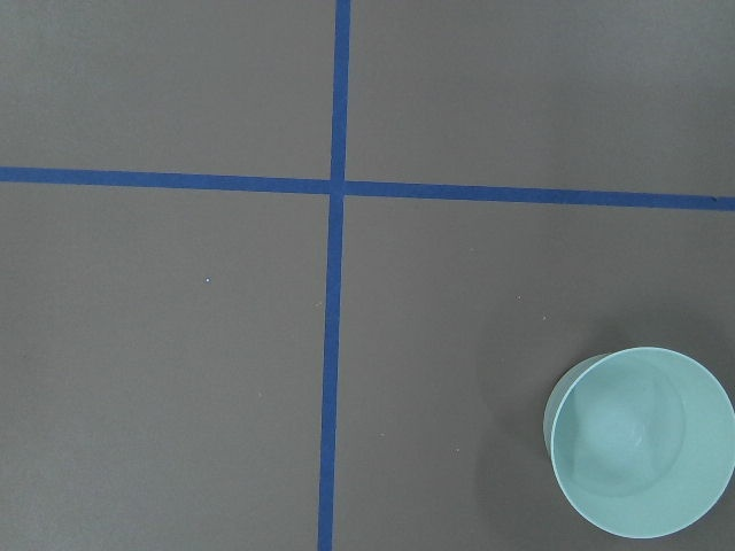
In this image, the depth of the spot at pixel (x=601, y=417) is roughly 38.0 centimetres.
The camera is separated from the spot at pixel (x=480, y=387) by 37.8 centimetres.
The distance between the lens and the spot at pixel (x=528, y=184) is 37.7 centimetres.
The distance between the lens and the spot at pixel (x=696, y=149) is 38.1 centimetres.
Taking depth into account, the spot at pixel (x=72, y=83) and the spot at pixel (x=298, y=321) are 22.5 centimetres apart.
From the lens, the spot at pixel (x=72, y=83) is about 36.4 centimetres away.
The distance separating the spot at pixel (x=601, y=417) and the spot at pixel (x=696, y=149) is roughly 20.4 centimetres.
